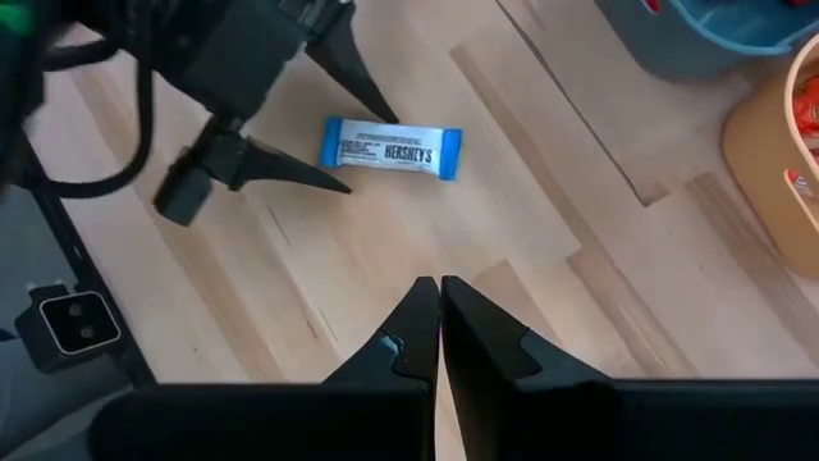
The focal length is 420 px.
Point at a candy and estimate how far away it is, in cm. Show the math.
Position in the image: (405, 147)
Endpoints: (324, 140), (458, 155)
Apparent size = sqrt((458 - 324)**2 + (155 - 140)**2) = 135 px
Physical size ~ 9.1 cm
Distance from the camera = focal length * physical size / apparent size = 420 * 9.1 / 135 = 28.3 cm
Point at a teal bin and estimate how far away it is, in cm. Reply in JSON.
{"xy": [689, 37], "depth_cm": 18.7}
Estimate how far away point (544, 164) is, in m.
0.266
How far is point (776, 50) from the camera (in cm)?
17.2
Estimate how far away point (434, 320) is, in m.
0.078
